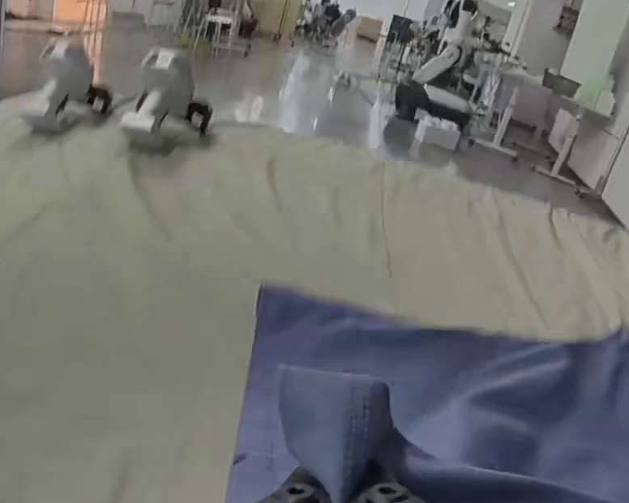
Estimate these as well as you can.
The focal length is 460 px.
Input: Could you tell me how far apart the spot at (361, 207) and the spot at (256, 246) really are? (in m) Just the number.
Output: 0.245
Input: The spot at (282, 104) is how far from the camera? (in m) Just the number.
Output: 3.640
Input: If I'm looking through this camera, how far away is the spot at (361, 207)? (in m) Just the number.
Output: 0.743
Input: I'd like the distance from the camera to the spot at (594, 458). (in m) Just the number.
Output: 0.353
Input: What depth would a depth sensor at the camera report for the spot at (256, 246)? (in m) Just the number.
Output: 0.558
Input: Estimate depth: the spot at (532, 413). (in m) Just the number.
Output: 0.389
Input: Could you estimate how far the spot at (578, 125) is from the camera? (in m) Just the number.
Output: 3.833
